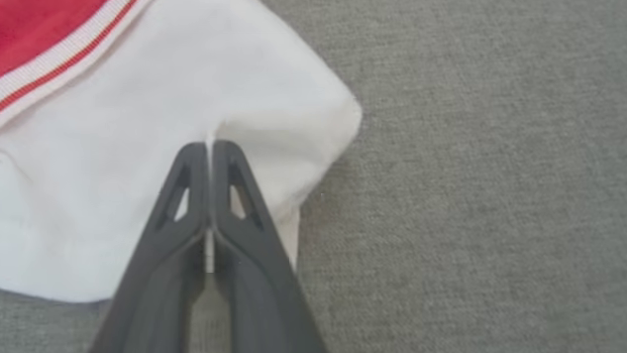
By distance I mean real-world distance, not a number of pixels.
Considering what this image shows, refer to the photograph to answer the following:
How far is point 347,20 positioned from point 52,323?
144mm

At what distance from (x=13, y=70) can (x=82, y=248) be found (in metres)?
0.07

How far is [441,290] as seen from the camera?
13.8 centimetres

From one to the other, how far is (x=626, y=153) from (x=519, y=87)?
0.114 ft

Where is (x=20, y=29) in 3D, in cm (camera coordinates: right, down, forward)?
(-10.9, -5.5, 16.3)

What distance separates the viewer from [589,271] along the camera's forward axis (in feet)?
0.46

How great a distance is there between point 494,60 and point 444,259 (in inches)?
2.90

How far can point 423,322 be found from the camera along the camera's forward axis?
0.441 feet

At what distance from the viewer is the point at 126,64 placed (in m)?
0.15

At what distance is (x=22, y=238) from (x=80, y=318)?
0.03 m

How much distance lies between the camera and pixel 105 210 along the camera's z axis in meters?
0.14

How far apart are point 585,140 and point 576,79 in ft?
0.08

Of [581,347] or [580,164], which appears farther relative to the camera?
[580,164]

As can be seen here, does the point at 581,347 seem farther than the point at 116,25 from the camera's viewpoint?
No

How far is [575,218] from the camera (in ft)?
0.48

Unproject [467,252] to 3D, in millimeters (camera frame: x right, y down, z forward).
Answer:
(41, 20, 143)

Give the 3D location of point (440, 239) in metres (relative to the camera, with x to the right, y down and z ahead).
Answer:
(0.034, 0.017, 0.144)

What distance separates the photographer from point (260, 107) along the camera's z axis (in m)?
0.14

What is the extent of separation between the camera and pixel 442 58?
17.4cm

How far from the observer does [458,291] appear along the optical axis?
138 mm
